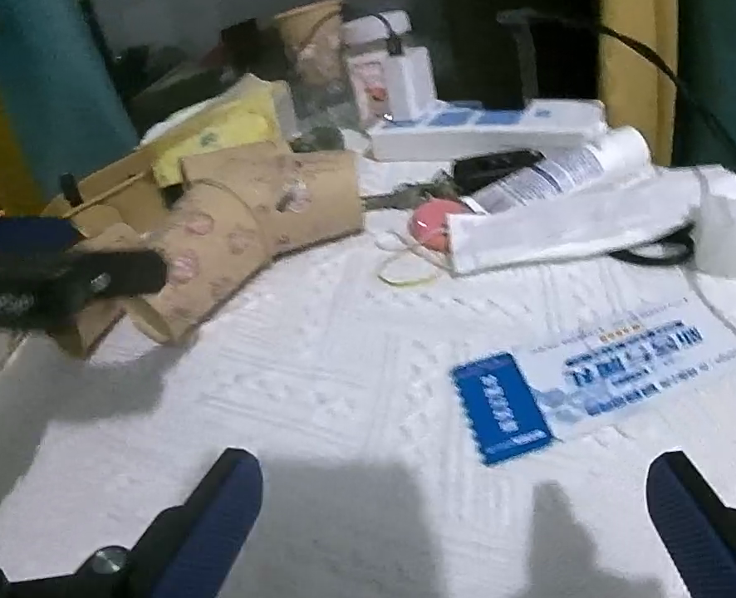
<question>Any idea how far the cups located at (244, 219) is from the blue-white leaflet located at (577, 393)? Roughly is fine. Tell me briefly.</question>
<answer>Straight line: 20 centimetres.</answer>
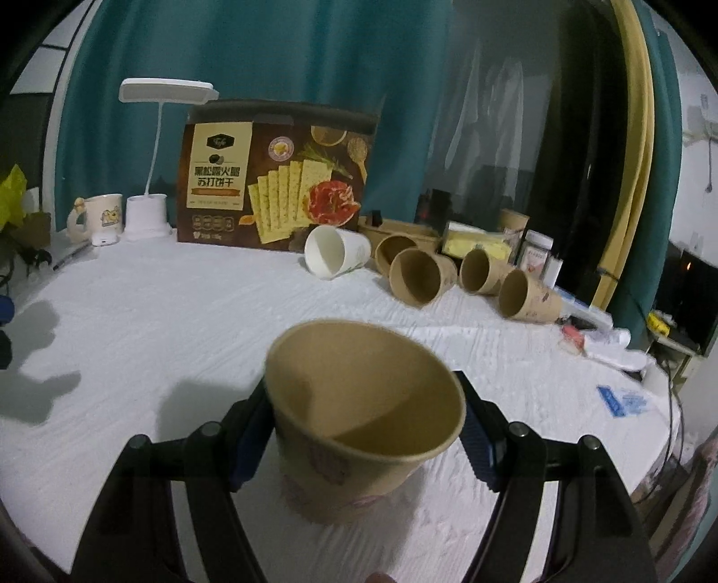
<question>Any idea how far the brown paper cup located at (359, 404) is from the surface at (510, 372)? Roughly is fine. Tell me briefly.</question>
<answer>Straight line: 21 centimetres.</answer>
